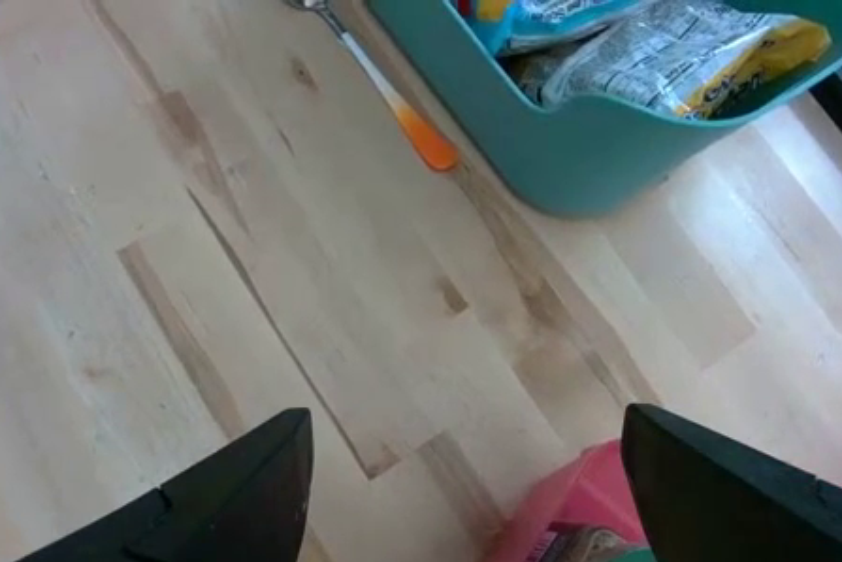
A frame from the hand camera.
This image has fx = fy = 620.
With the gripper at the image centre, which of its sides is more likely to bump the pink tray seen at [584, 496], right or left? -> right
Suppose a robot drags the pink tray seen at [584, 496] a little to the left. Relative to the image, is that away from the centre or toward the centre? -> toward the centre
